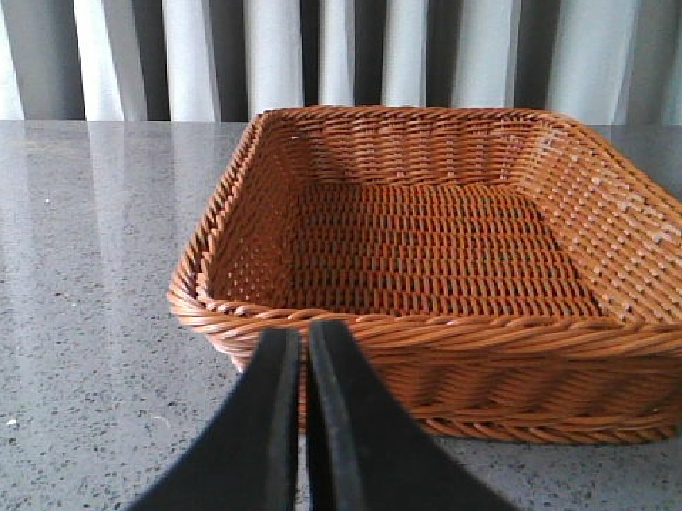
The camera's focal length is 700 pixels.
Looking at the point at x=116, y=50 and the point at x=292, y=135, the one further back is the point at x=116, y=50.
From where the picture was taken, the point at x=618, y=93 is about 75 centimeters away.
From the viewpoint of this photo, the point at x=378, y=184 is 55 centimeters away.
